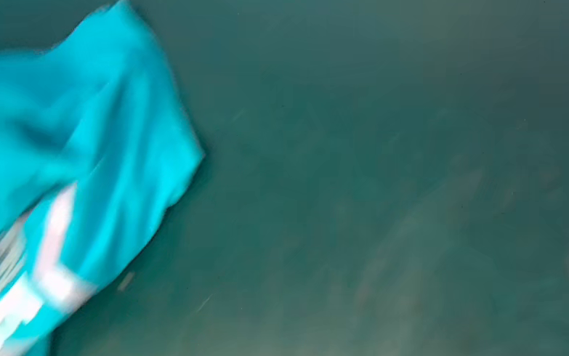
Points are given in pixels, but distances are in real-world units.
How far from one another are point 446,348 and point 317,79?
185 millimetres

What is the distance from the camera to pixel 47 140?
0.389 metres

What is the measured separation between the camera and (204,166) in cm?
36.8

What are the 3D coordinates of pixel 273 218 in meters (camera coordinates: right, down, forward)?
(-0.003, 0.024, 0.339)

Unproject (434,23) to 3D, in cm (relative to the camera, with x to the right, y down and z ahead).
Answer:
(10.3, -9.9, 31.4)

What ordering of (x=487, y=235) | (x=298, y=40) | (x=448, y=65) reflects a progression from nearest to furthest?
(x=487, y=235), (x=448, y=65), (x=298, y=40)

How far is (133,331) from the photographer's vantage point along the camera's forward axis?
0.367 meters

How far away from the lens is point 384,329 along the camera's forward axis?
11.65 inches

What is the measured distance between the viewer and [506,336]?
0.871 ft

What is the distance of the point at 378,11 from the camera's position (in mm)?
332

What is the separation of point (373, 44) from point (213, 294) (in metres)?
0.190

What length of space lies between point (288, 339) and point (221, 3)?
234 mm

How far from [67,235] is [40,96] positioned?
11.2cm

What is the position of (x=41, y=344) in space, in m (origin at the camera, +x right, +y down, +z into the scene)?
(-0.155, 0.103, 0.386)

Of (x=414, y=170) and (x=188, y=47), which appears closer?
(x=414, y=170)

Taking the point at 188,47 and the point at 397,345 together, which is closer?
the point at 397,345

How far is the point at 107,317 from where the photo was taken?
0.377m

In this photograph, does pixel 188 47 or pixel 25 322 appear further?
pixel 188 47

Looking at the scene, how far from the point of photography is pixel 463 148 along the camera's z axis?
0.961 ft

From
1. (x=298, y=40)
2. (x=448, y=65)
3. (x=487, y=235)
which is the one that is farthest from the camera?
(x=298, y=40)

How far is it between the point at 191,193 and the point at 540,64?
25.0 cm

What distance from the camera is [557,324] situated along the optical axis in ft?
0.836

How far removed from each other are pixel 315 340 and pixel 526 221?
146 millimetres
